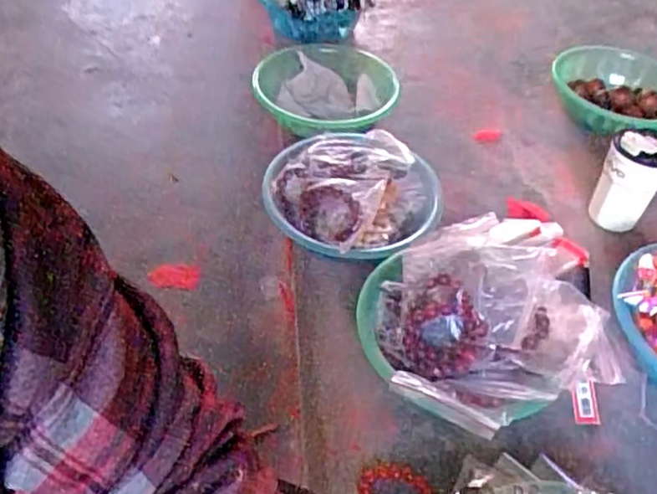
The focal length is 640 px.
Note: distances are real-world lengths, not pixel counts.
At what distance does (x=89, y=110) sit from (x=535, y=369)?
1.303 m

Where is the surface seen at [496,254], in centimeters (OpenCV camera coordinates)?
(18.9, 0.9, 71.7)

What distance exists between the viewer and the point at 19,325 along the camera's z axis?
22.0 centimetres

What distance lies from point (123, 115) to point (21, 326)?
141.0 centimetres

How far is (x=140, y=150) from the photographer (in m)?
1.465

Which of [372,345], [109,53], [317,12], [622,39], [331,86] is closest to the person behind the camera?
[372,345]

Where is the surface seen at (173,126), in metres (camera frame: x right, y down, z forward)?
(-0.361, -0.279, 1.489)

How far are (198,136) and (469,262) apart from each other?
0.913 metres

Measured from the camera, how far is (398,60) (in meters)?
1.372

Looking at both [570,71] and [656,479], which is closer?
[656,479]

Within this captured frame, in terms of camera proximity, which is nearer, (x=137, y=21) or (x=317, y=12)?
(x=317, y=12)

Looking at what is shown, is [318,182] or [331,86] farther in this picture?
[331,86]

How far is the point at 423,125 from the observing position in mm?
1282

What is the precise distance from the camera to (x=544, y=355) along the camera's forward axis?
65.4 cm

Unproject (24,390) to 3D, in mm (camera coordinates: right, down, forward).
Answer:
(-108, 51, 227)

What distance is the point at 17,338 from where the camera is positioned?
0.719 feet

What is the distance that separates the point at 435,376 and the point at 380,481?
0.123 meters

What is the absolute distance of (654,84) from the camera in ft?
3.673

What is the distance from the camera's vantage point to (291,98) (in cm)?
115.8

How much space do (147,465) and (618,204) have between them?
818mm

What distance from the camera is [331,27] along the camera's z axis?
4.261 feet

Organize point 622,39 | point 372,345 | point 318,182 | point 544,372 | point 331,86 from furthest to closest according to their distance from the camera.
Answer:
1. point 622,39
2. point 331,86
3. point 318,182
4. point 372,345
5. point 544,372

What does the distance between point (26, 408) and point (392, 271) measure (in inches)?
22.48
